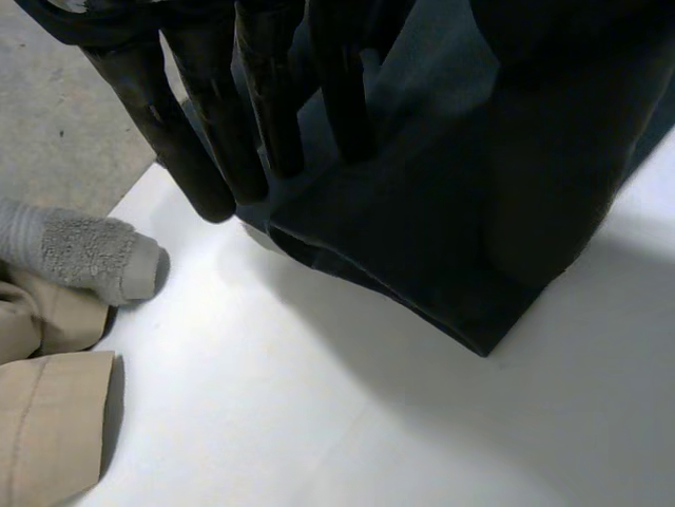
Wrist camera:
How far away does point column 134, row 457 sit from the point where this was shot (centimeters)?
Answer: around 18.4 centimeters
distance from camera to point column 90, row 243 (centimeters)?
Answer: around 25.7 centimeters
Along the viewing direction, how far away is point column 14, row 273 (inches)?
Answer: around 10.9 inches
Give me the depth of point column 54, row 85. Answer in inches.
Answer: around 19.4 inches
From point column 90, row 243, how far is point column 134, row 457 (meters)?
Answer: around 0.138 meters
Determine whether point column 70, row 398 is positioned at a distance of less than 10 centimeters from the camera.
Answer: no
